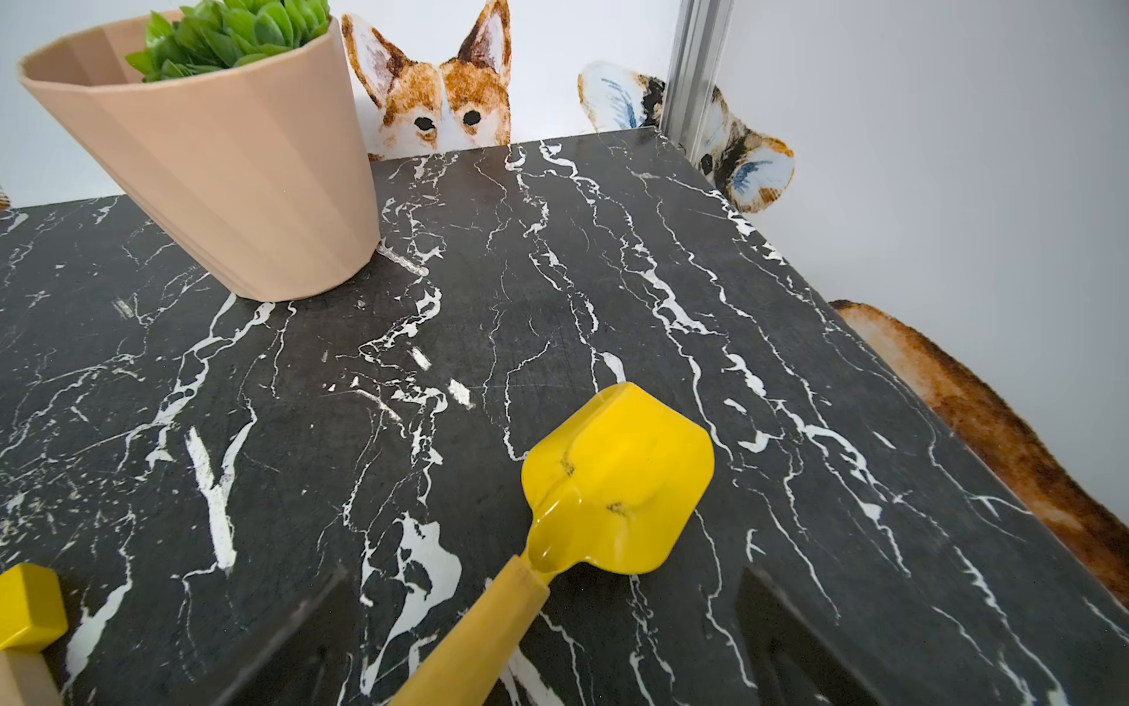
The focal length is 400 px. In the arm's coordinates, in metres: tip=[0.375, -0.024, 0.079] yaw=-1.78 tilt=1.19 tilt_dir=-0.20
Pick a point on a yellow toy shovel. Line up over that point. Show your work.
Yellow toy shovel: at (617, 476)
Spot straight below the gripper: (553, 637)
Error right in the image ≈ 0.026 m
Error up in the image ≈ 0.045 m
Image right, in the arm's axes = (cos(yaw), sin(yaw)) = (cos(-1.78), sin(-1.78)) = (-0.208, -0.978)
Image up, in the arm's axes = (-sin(yaw), cos(yaw)) = (0.978, -0.208)
Move = error right * image right + error up * image up = 0.026 * (-0.208, -0.978) + 0.045 * (0.978, -0.208) = (0.039, -0.035) m
Goal = tip + move = (0.375, -0.024) + (0.039, -0.035) = (0.414, -0.059) m
Distance to move = sqrt(0.039^2 + (-0.035)^2) = 0.052 m
Lined up to begin with (within 0.02 m)? 0.052 >= 0.02, so no
